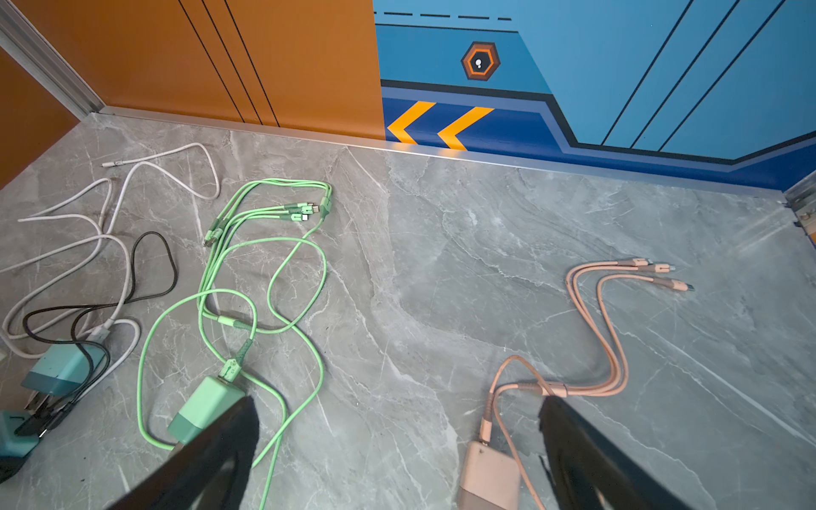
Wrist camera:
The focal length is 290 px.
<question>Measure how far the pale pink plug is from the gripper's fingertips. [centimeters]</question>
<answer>18.2 cm</answer>
